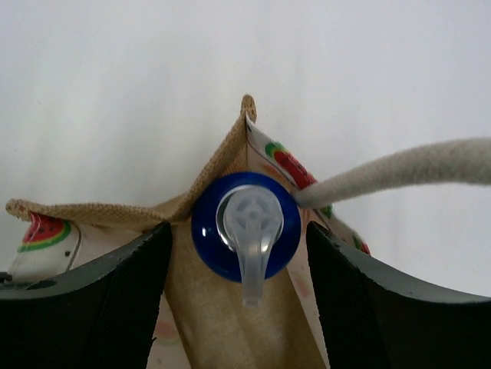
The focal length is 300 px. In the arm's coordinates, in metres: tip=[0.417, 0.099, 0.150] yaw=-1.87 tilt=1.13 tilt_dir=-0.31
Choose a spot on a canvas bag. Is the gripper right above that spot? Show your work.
Canvas bag: at (205, 330)
Where the gripper would land: (237, 227)
Gap right in the image ≈ -0.026 m
Gap up in the image ≈ -0.072 m
Image right, in the arm's axes = (cos(yaw), sin(yaw)) = (cos(-1.87), sin(-1.87)) = (-0.295, -0.956)
Image up, in the arm's axes = (-sin(yaw), cos(yaw)) = (0.956, -0.295)
Move = gap right × image right + gap up × image up = -0.026 × (-0.295, -0.956) + (-0.072) × (0.956, -0.295) = (-0.061, 0.046) m
Target = tip + move = (0.417, 0.099) + (-0.061, 0.046) = (0.356, 0.145) m
Distance to move = √((-0.061)² + 0.046²) = 0.076 m
Lined up (within 0.02 m)? 0.076 ≥ 0.02, so no
